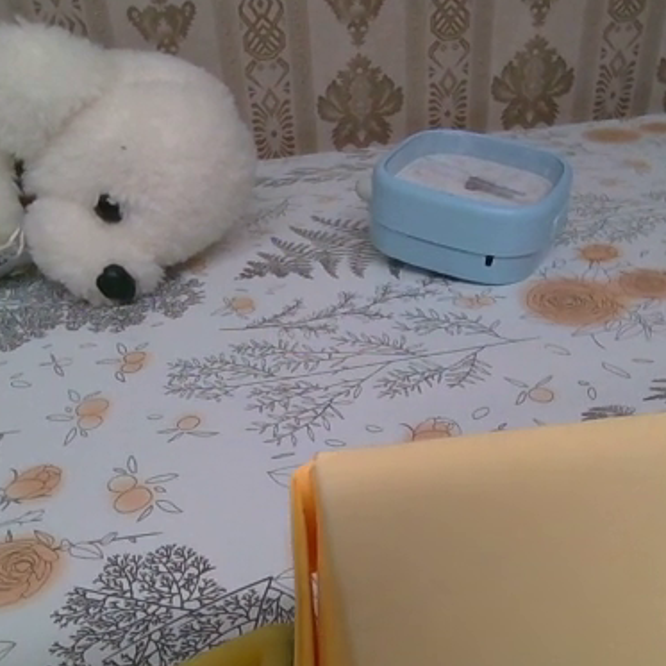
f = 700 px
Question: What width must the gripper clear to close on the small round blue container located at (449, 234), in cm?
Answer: Something like 9.2 centimeters.

